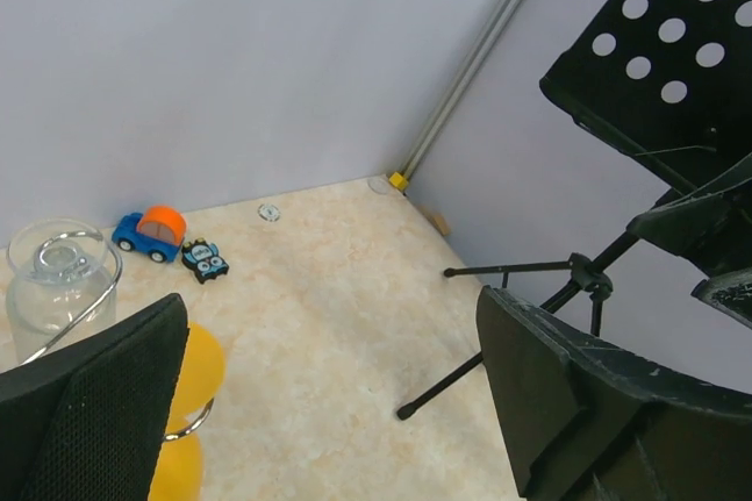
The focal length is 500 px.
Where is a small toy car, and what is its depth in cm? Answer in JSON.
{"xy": [150, 233], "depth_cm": 72.5}
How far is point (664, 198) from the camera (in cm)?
55.1
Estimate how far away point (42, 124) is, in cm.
58.0
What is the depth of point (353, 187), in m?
1.063
